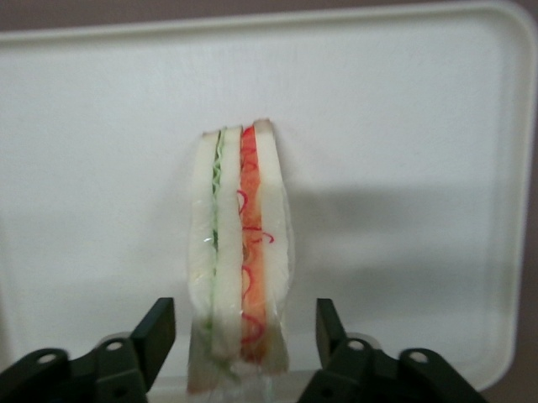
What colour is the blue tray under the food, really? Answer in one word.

White

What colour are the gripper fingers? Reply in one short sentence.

The gripper fingers are black.

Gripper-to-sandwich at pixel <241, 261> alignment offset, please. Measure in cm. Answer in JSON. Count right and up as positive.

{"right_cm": -0.1, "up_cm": 2.9}

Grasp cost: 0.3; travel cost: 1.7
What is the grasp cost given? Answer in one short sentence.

The grasp cost is 0.3.

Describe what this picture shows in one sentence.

A wrapped sandwich with green and orange-red fillings lies on a pale tray, with two black gripper fingers reaching in from the bottom of the view.

